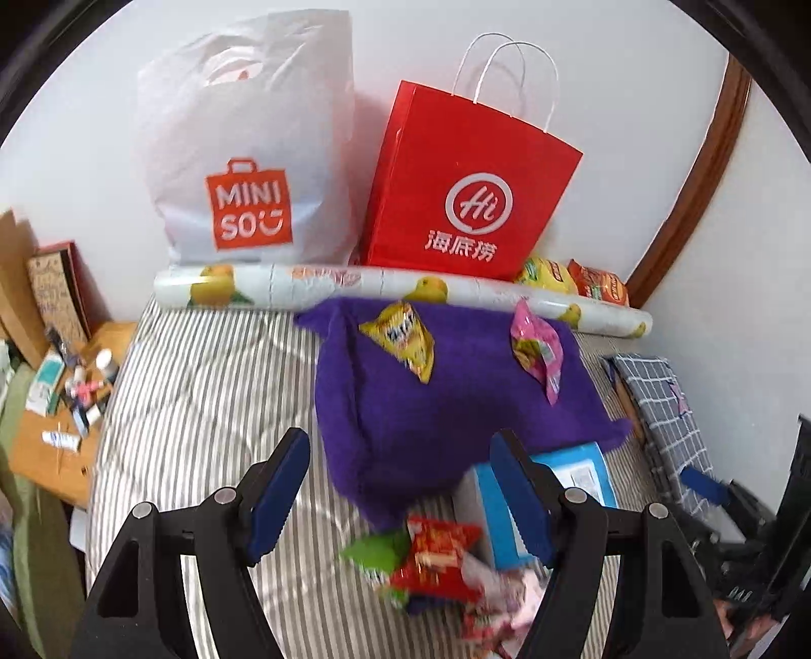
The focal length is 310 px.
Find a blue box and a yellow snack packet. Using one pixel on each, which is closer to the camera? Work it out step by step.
Blue box: at (583, 472), depth ≈ 24.0 cm
Yellow snack packet: at (403, 340), depth ≈ 32.1 cm
Comparison: 24.0 < 32.1
Closer to the camera: blue box
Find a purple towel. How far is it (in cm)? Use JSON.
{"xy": [446, 406], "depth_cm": 32.4}
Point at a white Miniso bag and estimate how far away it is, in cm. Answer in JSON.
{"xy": [244, 152], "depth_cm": 21.5}
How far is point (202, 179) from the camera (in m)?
0.228
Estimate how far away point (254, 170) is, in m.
0.233
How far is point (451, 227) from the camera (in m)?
0.358
